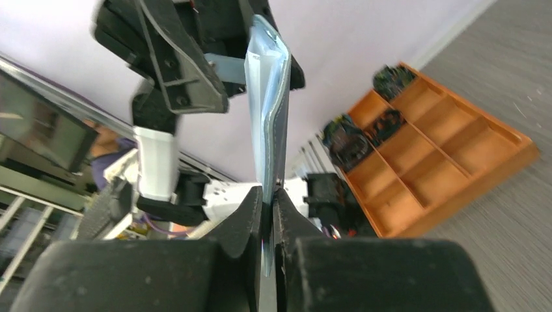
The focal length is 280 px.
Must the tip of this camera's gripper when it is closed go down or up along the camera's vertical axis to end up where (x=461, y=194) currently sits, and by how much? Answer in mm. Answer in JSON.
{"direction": "down", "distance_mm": 36}

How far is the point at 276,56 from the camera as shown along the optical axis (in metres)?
0.132

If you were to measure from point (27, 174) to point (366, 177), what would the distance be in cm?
474.4

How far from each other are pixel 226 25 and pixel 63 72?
1.859 ft

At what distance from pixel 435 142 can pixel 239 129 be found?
474 mm

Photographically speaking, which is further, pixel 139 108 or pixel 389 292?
pixel 139 108

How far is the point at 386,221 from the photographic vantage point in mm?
537

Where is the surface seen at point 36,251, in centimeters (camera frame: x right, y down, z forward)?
(-273.1, 106.2, 321.7)

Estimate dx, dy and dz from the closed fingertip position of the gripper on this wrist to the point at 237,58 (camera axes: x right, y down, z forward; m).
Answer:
(-0.028, -0.109, 0.102)

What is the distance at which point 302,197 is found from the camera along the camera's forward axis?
1.672ft

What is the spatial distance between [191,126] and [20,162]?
4439 mm

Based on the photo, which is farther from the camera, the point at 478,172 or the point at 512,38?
the point at 512,38

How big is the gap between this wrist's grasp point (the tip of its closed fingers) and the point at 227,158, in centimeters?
69.9

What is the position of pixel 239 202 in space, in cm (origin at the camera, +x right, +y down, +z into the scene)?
(-6.0, 7.8, 51.2)

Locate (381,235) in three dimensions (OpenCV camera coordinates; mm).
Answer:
(197, 137, 505)

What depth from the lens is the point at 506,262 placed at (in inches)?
14.93

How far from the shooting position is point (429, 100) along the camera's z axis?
59.0 centimetres

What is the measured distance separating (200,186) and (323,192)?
0.230 metres

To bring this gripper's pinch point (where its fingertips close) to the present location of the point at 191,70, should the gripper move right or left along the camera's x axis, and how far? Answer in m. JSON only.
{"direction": "left", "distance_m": 0.056}

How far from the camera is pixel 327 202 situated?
49.9cm

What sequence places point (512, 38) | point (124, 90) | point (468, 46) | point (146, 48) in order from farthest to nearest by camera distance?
point (124, 90), point (468, 46), point (512, 38), point (146, 48)

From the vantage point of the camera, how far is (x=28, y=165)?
12.641 ft

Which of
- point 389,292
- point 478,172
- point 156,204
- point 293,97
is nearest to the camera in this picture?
point 389,292

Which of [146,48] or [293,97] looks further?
[293,97]

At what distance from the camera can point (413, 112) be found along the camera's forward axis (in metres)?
0.606

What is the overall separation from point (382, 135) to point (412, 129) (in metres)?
0.056

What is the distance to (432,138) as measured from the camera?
541mm
